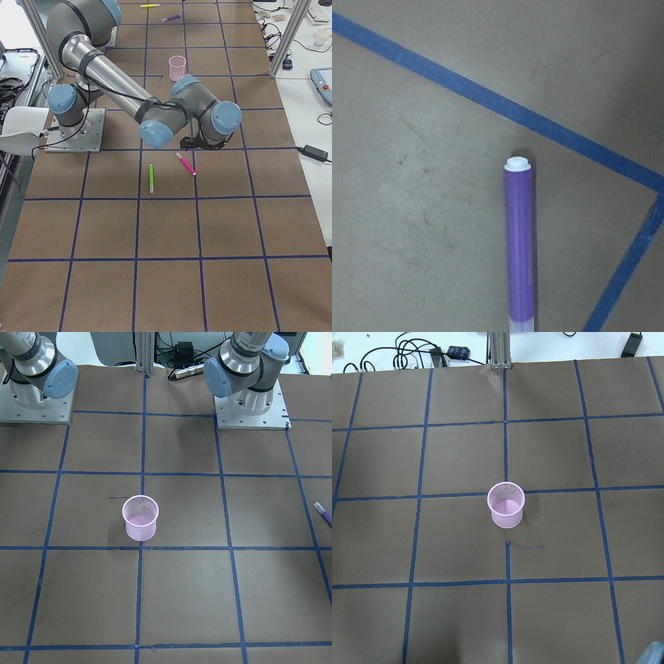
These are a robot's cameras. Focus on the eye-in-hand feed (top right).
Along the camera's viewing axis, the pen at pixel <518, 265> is 0.29 meters out.
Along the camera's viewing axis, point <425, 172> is 0.29 meters out.
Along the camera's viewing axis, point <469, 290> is 0.31 meters out.
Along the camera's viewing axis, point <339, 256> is 0.31 meters out.
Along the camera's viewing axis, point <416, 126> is 0.29 meters out.
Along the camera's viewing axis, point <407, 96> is 0.29 meters out.
